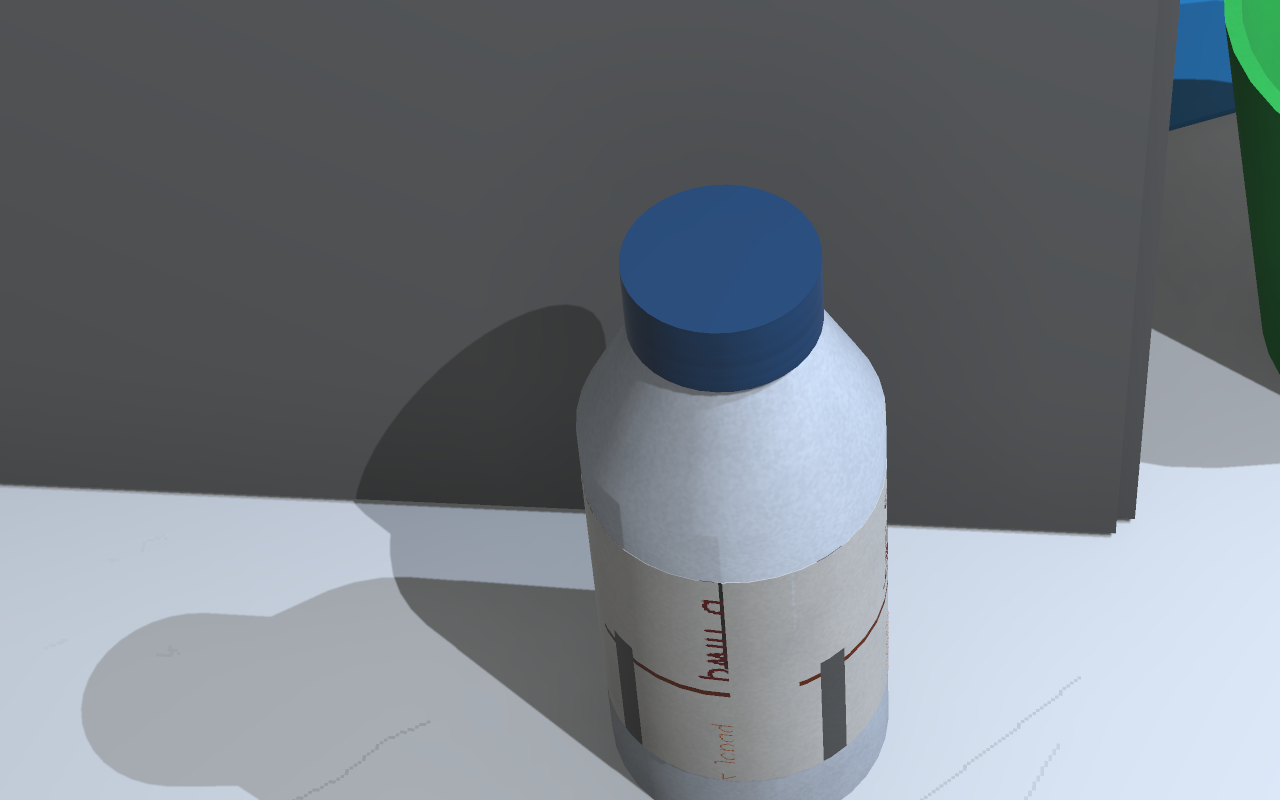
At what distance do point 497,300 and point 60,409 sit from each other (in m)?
0.091

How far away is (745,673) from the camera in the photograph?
0.506 meters

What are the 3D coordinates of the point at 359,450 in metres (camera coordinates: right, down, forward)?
(-0.051, 0.009, 0.580)

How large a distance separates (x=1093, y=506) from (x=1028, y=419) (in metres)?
0.026

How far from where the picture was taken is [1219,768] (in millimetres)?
543

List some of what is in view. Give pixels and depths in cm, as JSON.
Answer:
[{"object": "bottle", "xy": [737, 510], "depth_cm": 47.8}]

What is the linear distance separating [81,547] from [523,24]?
6.06 inches

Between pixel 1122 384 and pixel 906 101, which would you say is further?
pixel 1122 384

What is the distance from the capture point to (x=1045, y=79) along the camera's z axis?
492 mm

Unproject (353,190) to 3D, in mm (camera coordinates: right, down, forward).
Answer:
(-48, -35, 528)

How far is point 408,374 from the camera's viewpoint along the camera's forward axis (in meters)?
0.562

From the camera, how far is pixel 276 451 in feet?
1.913

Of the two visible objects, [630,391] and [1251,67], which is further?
[1251,67]

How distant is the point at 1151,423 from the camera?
59.3cm

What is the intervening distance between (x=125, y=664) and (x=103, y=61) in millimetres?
119

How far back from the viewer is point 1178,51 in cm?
65.5

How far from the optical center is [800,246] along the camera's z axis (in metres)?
0.468

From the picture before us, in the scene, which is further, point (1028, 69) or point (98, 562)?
point (98, 562)
